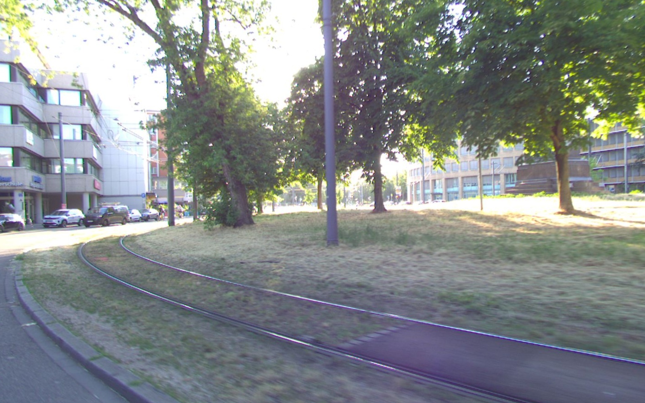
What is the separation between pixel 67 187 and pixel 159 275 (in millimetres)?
51790

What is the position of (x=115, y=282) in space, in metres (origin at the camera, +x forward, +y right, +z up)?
(9.64, -4.22, -1.60)

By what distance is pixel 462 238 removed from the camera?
11295 millimetres

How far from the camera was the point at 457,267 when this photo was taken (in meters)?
7.97

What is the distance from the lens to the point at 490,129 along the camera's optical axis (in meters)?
13.6

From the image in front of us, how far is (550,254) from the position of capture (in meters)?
8.17

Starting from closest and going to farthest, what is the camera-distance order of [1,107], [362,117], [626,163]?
[362,117] < [1,107] < [626,163]

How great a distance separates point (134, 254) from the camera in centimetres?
1605

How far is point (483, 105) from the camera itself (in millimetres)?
14121

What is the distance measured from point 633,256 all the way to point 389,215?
52.7 feet

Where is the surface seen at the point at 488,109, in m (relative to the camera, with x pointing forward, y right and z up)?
(15.97, 5.92, 3.17)

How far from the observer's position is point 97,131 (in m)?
66.3

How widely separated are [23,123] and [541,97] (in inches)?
2258

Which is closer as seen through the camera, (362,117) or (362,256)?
(362,256)

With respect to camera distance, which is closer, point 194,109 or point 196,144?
point 196,144

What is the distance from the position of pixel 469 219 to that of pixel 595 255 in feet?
32.8

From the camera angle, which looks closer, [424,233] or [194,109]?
[424,233]

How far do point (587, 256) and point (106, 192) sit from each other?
72555mm

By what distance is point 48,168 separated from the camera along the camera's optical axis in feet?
180

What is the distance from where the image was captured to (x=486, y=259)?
8.57 m

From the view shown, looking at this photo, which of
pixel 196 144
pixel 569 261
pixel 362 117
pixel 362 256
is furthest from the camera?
pixel 362 117

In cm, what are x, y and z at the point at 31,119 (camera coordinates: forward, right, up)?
(5096, -3106, 851)

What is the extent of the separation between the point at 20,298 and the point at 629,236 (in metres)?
11.9
